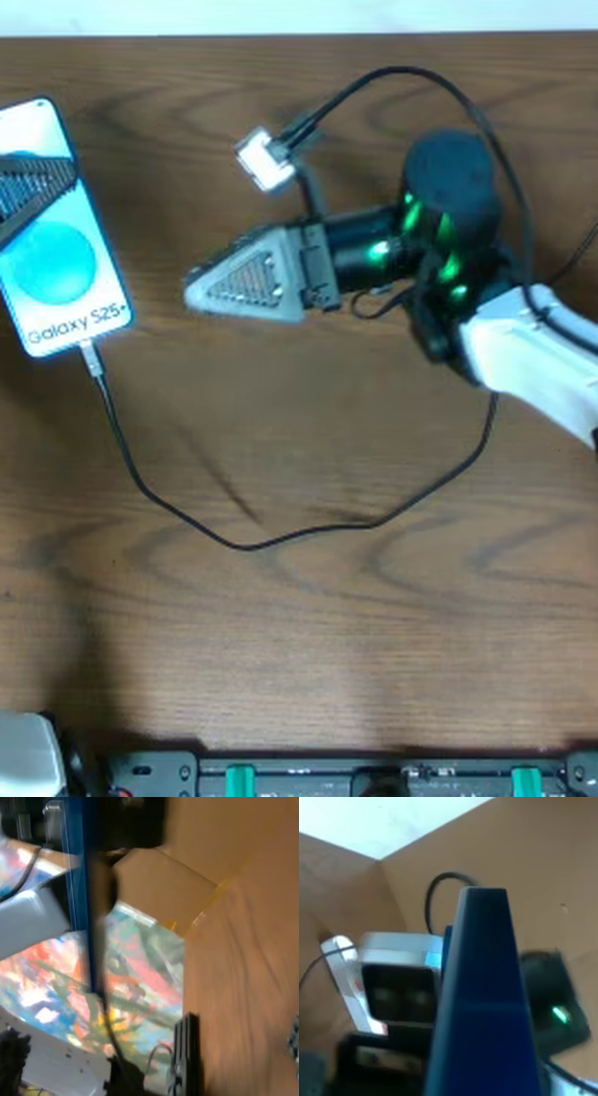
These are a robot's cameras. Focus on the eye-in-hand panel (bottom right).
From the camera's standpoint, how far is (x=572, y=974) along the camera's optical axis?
1037 mm

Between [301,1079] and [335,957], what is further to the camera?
[335,957]

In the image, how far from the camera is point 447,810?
1033mm

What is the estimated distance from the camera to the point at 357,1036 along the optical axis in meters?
0.257

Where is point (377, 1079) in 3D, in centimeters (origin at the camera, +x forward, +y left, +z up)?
(25.7, 3.9, -7.3)

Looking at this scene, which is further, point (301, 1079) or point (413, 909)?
point (413, 909)

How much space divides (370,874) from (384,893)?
5.9 centimetres

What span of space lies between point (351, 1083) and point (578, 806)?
90.4 cm

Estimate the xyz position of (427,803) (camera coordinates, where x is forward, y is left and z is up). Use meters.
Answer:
(0.952, 0.041, 0.288)

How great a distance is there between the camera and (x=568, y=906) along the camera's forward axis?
102.9 cm

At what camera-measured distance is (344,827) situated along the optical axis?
0.899 m

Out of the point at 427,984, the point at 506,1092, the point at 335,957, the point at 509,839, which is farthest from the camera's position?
the point at 509,839

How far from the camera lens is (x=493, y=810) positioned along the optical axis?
1062 millimetres

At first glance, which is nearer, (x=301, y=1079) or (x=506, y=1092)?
(x=506, y=1092)

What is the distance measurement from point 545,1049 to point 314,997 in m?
0.414

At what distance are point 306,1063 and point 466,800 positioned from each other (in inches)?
34.71

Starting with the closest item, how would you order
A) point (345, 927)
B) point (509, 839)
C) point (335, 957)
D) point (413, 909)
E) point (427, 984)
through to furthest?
point (427, 984), point (335, 957), point (345, 927), point (509, 839), point (413, 909)

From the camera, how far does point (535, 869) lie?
3.427 feet

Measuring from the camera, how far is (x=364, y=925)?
929mm

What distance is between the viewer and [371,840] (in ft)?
3.369

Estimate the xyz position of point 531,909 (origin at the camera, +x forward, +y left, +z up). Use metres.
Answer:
(1.054, -0.188, 0.083)

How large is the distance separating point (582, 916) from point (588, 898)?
4.3 cm

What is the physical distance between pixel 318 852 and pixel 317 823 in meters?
0.063
